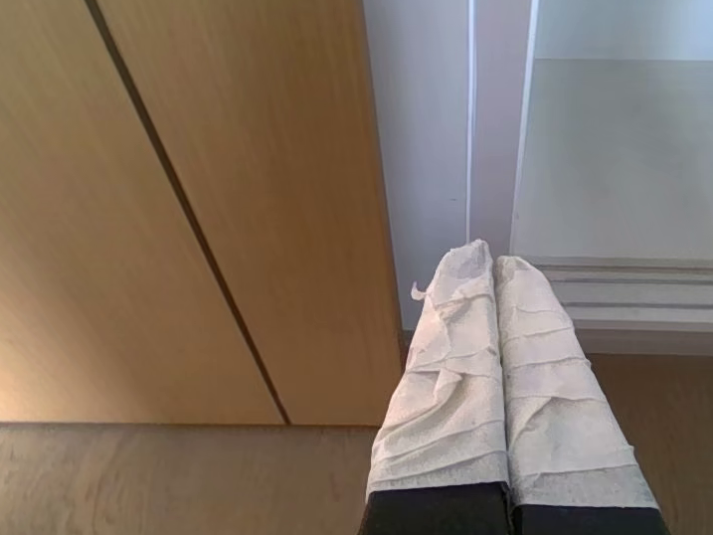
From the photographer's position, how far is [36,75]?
47.0 centimetres

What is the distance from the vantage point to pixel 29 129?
1.674 ft

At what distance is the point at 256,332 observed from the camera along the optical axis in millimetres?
696

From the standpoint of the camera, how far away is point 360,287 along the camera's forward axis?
24.51 inches

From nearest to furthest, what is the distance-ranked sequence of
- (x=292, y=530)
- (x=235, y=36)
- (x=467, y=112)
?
(x=235, y=36) → (x=467, y=112) → (x=292, y=530)

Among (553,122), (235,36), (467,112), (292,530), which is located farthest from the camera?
(553,122)

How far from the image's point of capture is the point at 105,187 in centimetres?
54.8

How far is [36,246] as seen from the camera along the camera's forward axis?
0.616 metres

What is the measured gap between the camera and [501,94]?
22.59 inches

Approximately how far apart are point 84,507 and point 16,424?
0.576 feet

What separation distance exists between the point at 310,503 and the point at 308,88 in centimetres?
55.2

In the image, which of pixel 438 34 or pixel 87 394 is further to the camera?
pixel 87 394

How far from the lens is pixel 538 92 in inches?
44.40

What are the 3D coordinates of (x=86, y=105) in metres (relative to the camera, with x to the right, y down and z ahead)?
(-0.191, -0.114, 0.486)

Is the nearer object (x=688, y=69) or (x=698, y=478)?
(x=698, y=478)

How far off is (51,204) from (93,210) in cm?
3.4

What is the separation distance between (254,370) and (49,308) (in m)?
0.220

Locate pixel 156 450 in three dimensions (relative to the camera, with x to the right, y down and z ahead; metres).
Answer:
(-0.266, 0.247, 0.888)

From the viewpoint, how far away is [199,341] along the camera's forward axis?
2.354 feet

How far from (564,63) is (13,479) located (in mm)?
1112

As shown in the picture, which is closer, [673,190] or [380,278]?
[380,278]

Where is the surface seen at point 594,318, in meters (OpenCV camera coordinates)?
(0.322, 0.069, 0.845)

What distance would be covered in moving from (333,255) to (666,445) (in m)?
0.522
